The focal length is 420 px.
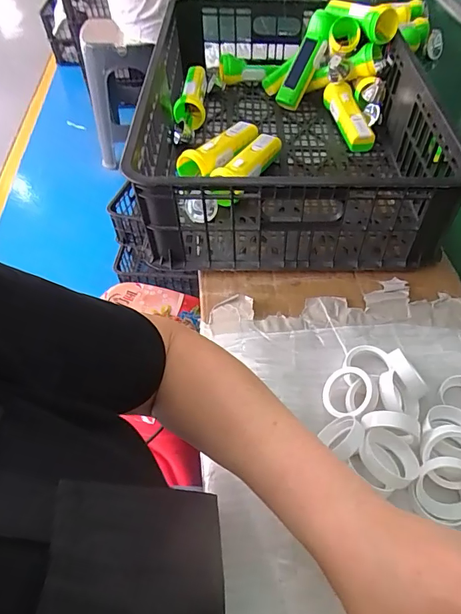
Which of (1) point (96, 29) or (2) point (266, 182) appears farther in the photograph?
(1) point (96, 29)

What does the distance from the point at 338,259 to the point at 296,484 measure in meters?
0.352

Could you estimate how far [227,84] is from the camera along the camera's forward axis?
747 mm

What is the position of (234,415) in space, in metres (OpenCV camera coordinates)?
(0.003, 0.073, 0.279)

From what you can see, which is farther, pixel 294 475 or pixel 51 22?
pixel 51 22

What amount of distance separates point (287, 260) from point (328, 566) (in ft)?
1.240

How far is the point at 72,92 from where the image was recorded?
1.675m

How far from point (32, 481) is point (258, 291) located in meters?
0.368

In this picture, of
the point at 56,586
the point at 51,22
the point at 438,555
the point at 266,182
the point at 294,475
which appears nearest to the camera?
the point at 56,586

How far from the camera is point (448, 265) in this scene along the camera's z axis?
1.713ft

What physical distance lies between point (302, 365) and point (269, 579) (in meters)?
0.202

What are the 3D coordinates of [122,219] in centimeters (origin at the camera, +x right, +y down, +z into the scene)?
(-30.4, -24.8, 125.5)

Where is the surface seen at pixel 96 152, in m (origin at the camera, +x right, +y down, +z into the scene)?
(-0.511, -0.594, 1.711)

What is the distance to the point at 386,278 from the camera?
0.516m

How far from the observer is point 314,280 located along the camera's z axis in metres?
0.526

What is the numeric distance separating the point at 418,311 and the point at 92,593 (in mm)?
432

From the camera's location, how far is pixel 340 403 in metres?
0.421

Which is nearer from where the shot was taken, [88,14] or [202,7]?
[202,7]

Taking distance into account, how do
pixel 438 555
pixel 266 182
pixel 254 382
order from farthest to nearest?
pixel 266 182
pixel 254 382
pixel 438 555

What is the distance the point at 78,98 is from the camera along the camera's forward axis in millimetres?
1654

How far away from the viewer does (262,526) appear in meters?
0.347

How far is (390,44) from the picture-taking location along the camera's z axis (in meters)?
0.613

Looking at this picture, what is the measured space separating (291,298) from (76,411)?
1.089ft
